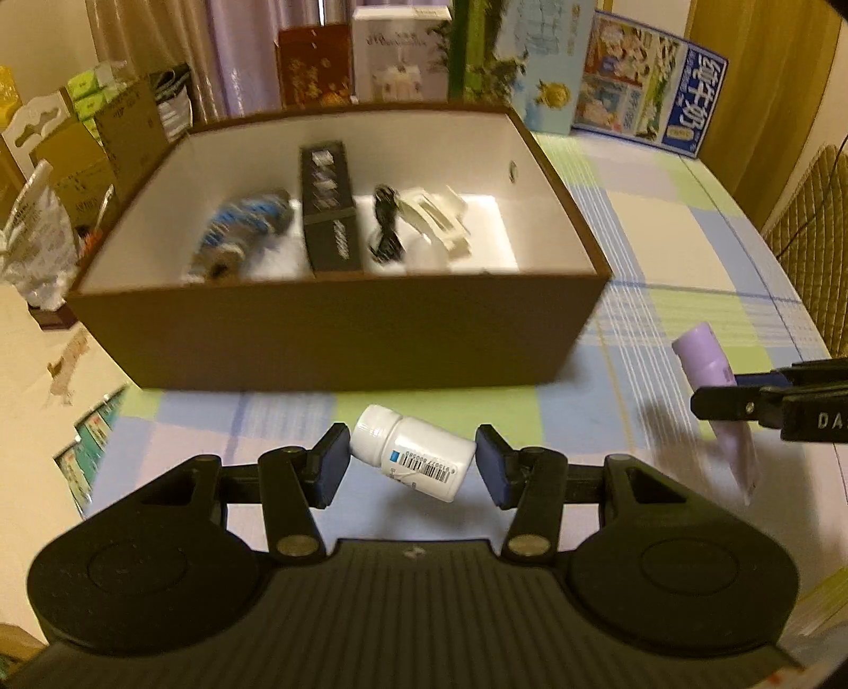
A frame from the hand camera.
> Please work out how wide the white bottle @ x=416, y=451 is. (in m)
0.025 meters.
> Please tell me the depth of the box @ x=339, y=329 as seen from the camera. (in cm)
22.0 centimeters.
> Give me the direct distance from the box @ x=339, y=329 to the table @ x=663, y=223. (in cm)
44.5 centimeters.
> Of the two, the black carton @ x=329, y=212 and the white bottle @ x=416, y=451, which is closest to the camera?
The white bottle.
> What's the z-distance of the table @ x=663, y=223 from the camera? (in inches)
16.8 inches.
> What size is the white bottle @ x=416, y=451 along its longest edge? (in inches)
1.8 inches.
